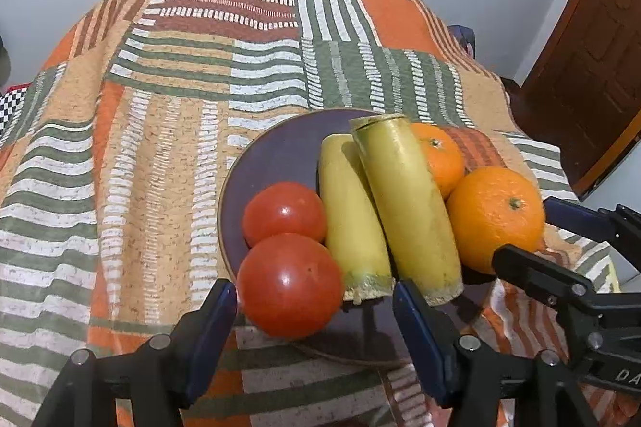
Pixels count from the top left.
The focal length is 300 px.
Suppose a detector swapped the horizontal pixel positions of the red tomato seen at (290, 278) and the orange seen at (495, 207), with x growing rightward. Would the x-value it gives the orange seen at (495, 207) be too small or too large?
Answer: too small
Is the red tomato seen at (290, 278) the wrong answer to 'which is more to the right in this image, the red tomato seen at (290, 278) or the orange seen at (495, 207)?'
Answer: yes
